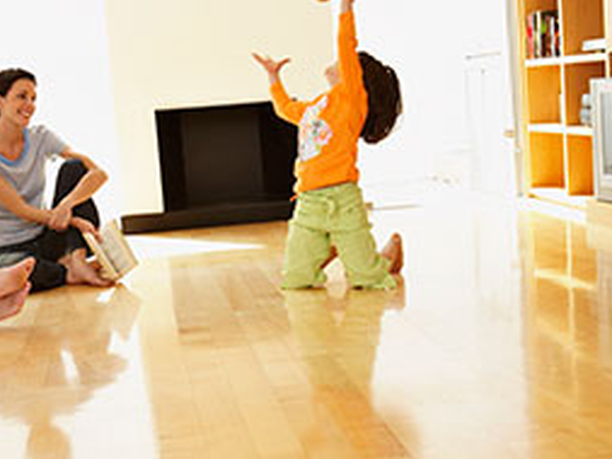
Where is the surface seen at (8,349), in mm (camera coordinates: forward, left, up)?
(3181, 817, -330)

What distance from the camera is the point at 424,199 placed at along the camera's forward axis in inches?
244

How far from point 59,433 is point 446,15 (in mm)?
5025

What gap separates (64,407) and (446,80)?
483 cm

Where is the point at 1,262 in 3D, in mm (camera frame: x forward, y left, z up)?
(4134, 1089, -117)

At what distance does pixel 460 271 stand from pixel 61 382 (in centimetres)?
165

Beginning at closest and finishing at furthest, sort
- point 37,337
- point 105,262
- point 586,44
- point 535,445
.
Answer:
point 535,445 → point 37,337 → point 105,262 → point 586,44

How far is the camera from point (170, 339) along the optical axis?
3160 mm

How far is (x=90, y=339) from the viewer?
3232 mm

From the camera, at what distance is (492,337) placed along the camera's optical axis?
2.96 meters

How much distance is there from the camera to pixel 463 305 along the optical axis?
338cm

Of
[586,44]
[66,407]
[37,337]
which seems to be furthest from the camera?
[586,44]

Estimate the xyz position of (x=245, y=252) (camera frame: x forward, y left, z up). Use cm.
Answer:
(484, 25, -9)

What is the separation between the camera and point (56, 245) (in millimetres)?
4283

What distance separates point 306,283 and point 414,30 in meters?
3.48

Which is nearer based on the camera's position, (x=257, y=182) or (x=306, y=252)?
(x=306, y=252)

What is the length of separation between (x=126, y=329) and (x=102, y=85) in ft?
11.2

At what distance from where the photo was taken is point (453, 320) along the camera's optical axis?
319 centimetres

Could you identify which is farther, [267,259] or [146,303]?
[267,259]

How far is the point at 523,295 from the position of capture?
3.48 metres

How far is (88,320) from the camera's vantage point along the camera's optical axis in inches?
139

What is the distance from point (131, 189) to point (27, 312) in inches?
84.1
